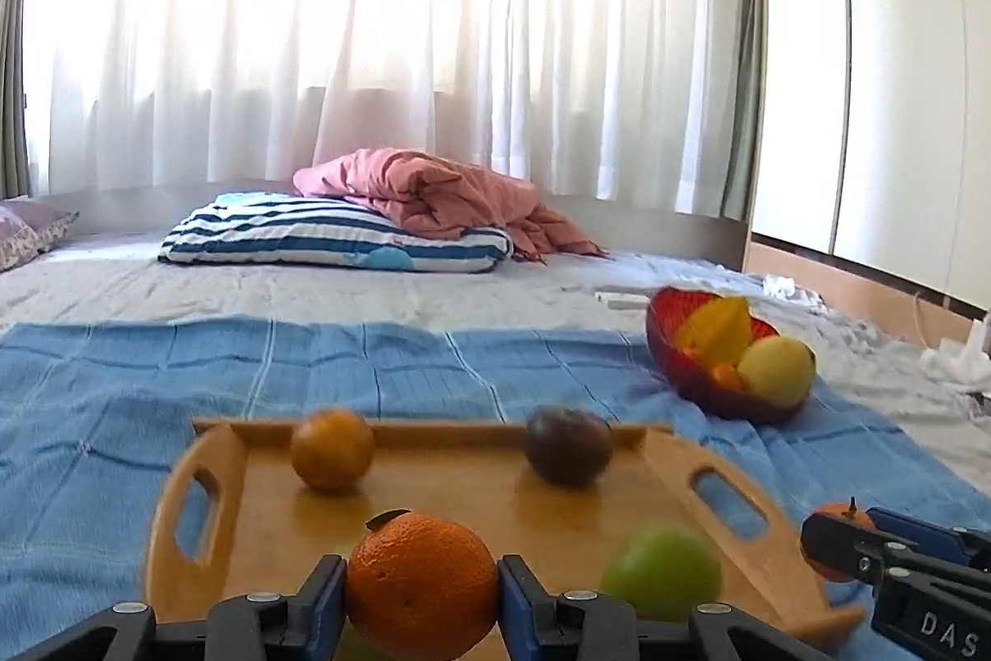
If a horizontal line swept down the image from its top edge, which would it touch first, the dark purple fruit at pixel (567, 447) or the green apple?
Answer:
the dark purple fruit
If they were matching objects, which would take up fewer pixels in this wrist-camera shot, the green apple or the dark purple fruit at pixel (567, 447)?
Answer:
the dark purple fruit
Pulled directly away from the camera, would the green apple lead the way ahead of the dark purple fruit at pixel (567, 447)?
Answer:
no
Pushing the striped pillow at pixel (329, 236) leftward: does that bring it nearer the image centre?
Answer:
no
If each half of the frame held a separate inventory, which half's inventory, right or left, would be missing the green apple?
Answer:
left
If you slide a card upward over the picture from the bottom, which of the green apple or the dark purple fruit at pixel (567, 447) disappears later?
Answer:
the dark purple fruit
